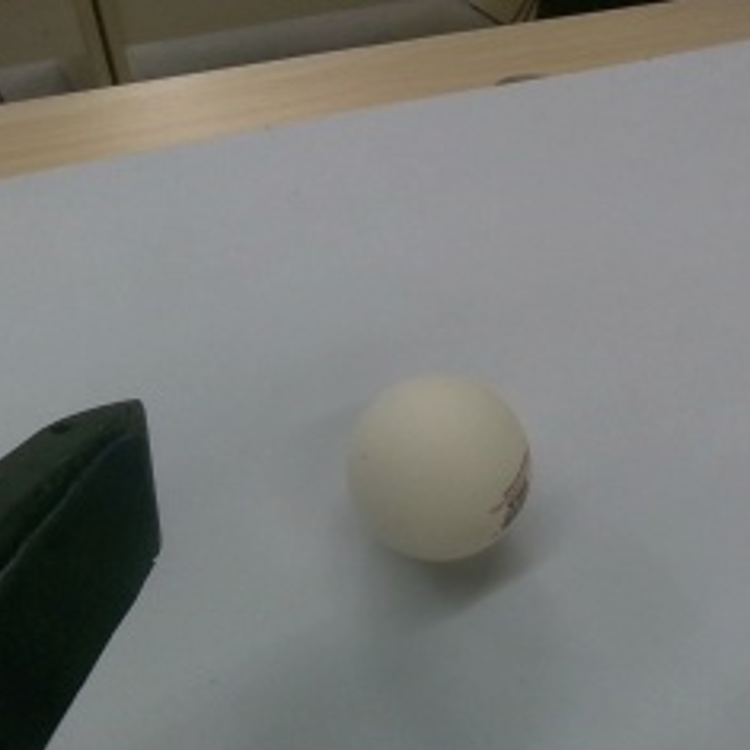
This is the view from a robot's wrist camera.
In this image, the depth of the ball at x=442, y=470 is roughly 13.4 centimetres.
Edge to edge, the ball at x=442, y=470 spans 3.6 centimetres.
